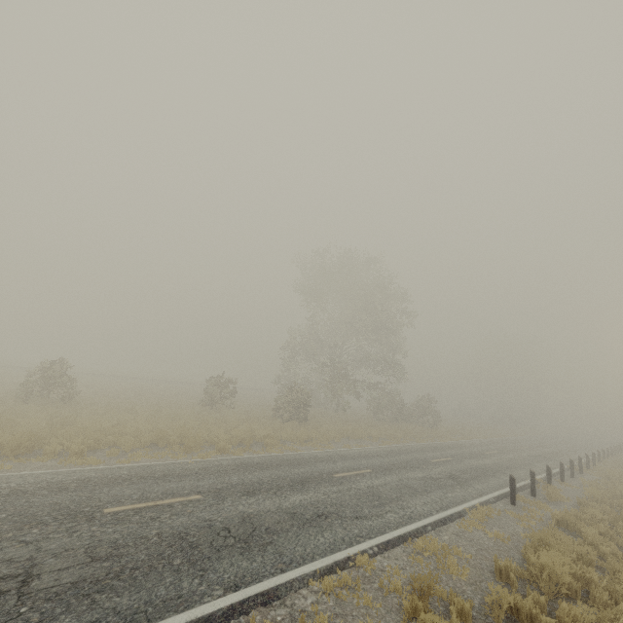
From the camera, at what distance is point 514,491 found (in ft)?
38.8

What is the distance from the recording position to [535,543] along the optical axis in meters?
7.76

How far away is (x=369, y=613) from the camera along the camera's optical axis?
5.21 metres

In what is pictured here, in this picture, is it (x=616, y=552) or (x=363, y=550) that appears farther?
(x=616, y=552)

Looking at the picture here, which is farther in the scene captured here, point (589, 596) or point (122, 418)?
point (122, 418)

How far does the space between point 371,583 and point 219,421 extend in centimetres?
1524

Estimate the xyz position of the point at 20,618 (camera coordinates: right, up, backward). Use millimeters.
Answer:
(-3746, -3959, -4016)

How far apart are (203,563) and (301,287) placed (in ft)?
102

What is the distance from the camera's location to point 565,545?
7.46m

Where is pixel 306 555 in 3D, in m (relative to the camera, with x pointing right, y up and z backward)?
(-0.11, -4.98, -6.36)

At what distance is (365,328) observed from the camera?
3012 centimetres

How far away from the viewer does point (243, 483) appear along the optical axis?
9656mm

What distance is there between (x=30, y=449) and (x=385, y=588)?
12.3 metres

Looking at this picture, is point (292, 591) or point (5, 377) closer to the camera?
point (292, 591)

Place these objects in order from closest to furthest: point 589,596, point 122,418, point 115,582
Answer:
point 115,582, point 589,596, point 122,418

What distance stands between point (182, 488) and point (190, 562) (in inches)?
135

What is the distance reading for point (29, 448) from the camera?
35.1 ft

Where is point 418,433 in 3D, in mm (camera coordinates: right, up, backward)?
(9405, -10779, -27484)

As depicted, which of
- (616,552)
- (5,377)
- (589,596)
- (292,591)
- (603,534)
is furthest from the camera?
(5,377)
